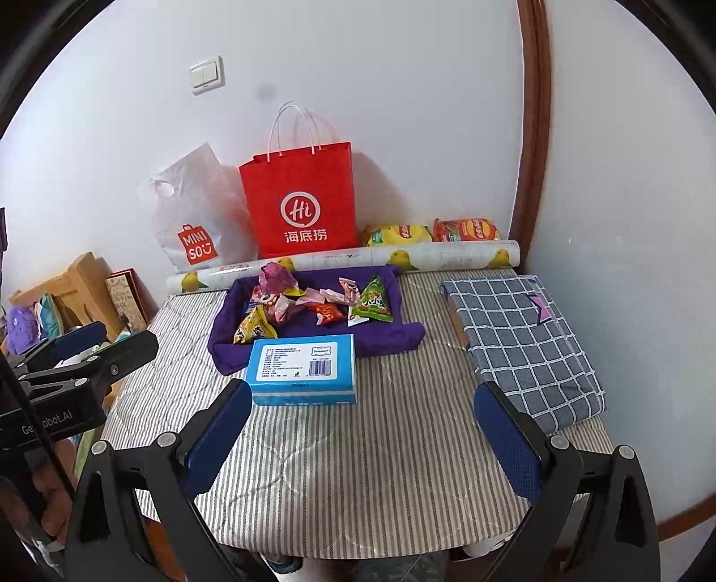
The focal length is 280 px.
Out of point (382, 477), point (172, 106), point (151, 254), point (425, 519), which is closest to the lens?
point (425, 519)

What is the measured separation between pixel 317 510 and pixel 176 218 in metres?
0.618

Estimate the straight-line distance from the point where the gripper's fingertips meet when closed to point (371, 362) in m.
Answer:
0.314

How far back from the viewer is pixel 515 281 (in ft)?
1.703

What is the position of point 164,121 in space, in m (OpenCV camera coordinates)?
(-0.512, -0.469, 0.445)

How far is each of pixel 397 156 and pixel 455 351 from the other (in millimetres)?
467

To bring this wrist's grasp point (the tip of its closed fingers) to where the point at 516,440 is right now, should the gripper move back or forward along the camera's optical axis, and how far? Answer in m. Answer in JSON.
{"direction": "back", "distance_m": 0.056}

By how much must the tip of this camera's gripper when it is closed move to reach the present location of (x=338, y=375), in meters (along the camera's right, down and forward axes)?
(-0.034, 0.057, 0.224)

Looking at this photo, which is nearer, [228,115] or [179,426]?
[179,426]

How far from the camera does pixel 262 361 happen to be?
37.4cm

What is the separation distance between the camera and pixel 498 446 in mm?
84

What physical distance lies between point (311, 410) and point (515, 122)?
2.615 ft

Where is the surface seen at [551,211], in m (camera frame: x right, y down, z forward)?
(0.486, -0.241, 0.565)

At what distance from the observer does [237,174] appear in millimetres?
581

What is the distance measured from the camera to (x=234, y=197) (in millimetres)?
553

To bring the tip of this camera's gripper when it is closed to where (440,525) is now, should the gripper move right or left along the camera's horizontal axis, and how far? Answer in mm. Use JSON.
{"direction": "right", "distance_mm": 91}

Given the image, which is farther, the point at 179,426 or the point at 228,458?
the point at 179,426

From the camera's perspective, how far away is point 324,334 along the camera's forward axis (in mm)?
482

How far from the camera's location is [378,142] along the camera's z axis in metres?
0.566

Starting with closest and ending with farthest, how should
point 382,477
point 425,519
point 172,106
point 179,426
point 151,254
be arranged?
point 425,519
point 382,477
point 179,426
point 172,106
point 151,254

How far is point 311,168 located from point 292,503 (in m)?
0.559

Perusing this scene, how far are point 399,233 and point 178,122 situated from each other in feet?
2.128

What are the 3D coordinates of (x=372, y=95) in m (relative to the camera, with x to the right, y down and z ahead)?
(0.018, -0.469, 0.487)

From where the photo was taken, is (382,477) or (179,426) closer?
(382,477)

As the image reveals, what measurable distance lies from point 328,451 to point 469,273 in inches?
18.98

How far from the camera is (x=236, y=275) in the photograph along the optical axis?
57.1 cm

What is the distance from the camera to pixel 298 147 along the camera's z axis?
55.9 centimetres
